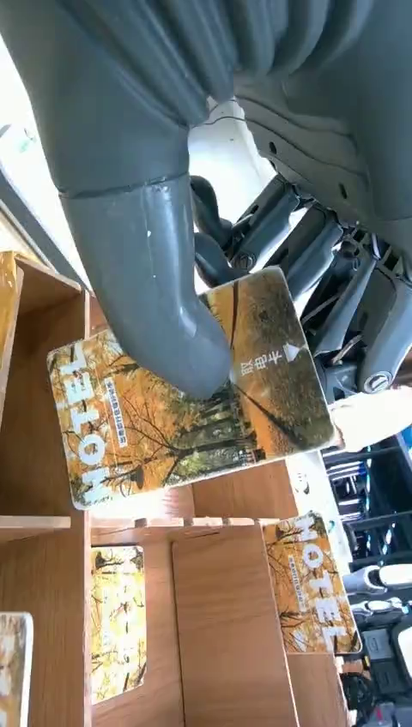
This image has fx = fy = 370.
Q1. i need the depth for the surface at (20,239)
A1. 267 millimetres

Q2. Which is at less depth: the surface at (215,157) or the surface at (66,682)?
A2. the surface at (66,682)

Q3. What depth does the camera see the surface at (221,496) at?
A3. 225 millimetres

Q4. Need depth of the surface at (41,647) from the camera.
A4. 102 millimetres

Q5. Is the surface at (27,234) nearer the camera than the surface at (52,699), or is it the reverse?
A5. the surface at (52,699)

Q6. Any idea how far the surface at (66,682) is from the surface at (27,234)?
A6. 264 millimetres

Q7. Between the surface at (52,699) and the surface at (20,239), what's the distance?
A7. 266 millimetres

